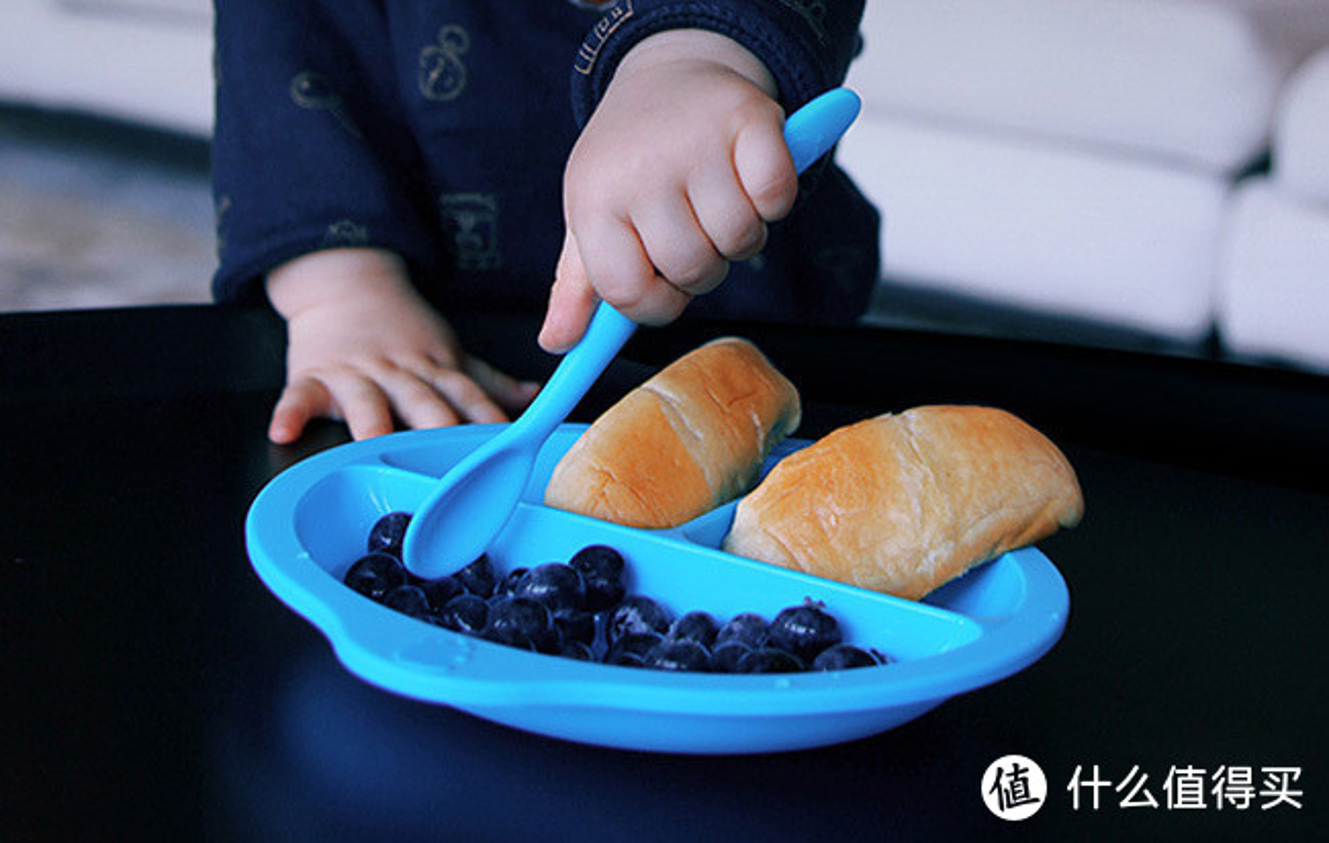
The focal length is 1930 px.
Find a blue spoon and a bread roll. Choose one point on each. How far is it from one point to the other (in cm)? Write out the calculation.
Blue spoon: pixel (518, 445), depth ≈ 52.8 cm
Bread roll: pixel (908, 500), depth ≈ 52.1 cm
Gap in the image plane ≈ 10.7 cm
Depth gap = 52.8 - 52.1 = 0.7 cm
Total distance = √(gap in the image plane² + depth gap²) = √(10.7² + 0.7²) = 10.7 cm
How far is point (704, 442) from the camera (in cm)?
57.2
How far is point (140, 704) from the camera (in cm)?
46.3
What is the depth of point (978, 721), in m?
0.47
